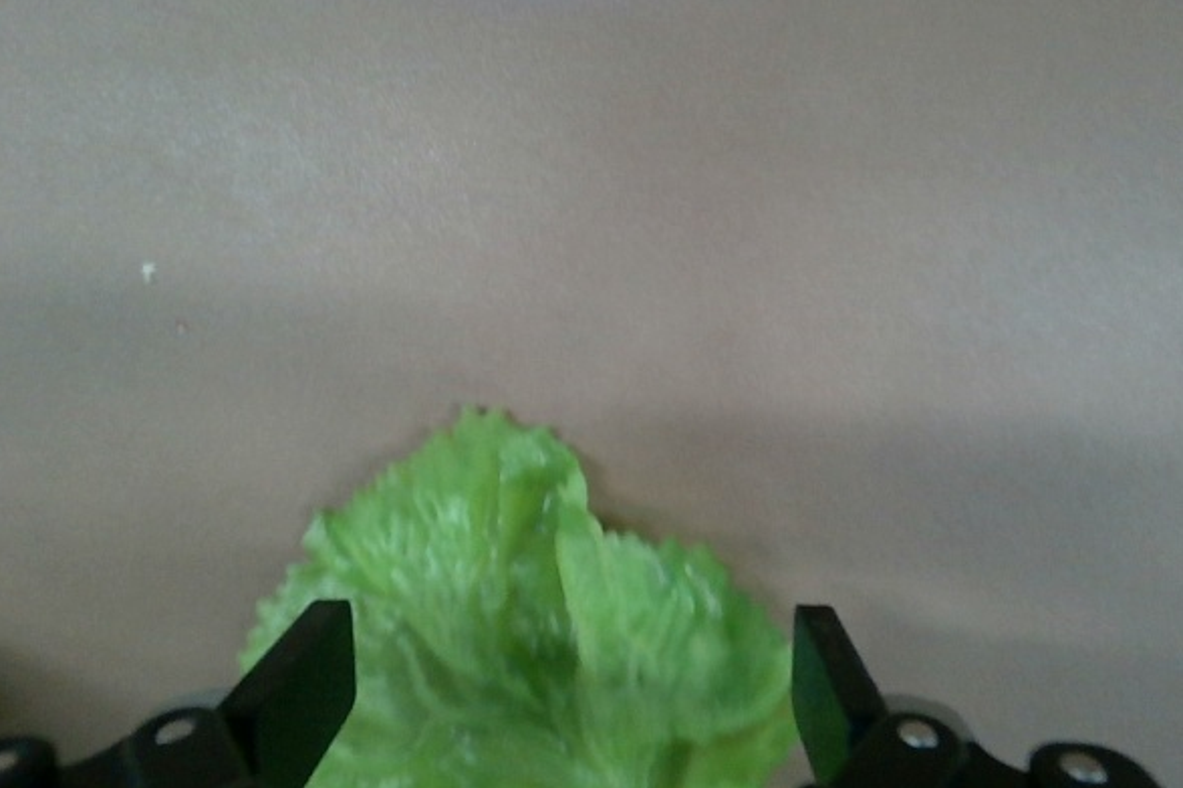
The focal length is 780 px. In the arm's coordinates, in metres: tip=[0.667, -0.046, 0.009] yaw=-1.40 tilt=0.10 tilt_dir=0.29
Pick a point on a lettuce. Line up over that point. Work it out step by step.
Lettuce: at (561, 670)
Where the gripper would land: (580, 625)
Offset right in the image ≈ -0.004 m
Offset up in the image ≈ -0.011 m
Image right, in the arm's axes = (cos(yaw), sin(yaw)) = (cos(-1.40), sin(-1.40)) = (0.170, -0.985)
Image up, in the arm's axes = (-sin(yaw), cos(yaw)) = (0.985, 0.170)
Move = offset right · image right + offset up · image up = -0.004 · (0.170, -0.985) + (-0.011) · (0.985, 0.170) = (-0.012, 0.002) m
Target = tip + move = (0.667, -0.046) + (-0.012, 0.002) = (0.655, -0.044) m
Length of the move = √((-0.012)² + 0.002²) = 0.012 m
Lined up to begin with (within 0.02 m)? 0.012 < 0.02, so yes
